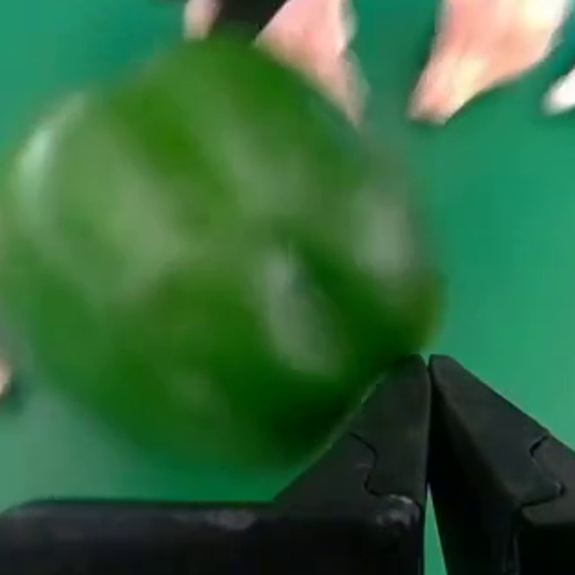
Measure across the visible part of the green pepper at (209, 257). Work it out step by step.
Actual span ≈ 7.1 cm
Edge pixels: (76, 401), (342, 115)
Apparent span = √((342 - 76)² + (401 - 115)²) = 391 px
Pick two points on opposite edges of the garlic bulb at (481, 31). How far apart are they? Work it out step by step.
Actual span ≈ 3.8 cm
Edge pixels: (439, 18), (549, 52)
Apparent span = √((549 - 439)² + (52 - 18)²) = 115 px
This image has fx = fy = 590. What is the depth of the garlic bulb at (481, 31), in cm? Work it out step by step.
Depth = focal length × actual span / apparent span = 590 × 3.8 / 115 = 19.5 cm
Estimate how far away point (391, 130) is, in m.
0.198
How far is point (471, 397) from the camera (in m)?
0.083
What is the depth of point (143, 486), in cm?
13.9
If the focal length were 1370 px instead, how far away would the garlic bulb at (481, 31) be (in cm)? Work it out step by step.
Depth = focal length × actual span / apparent span = 1370 × 3.8 / 115 = 45.3 cm
